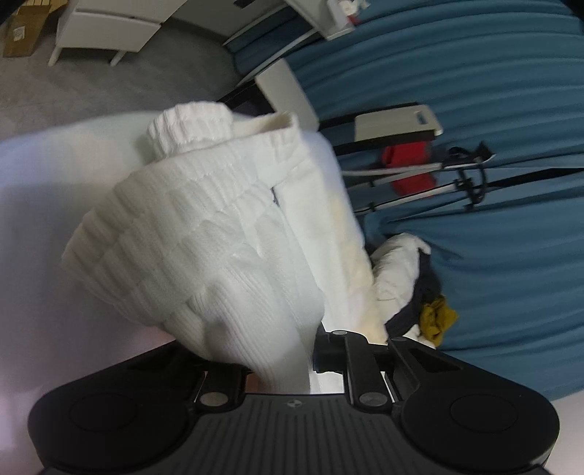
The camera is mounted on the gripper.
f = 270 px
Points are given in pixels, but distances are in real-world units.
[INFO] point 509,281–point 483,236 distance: 355 mm
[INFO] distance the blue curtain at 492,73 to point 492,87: 83 mm
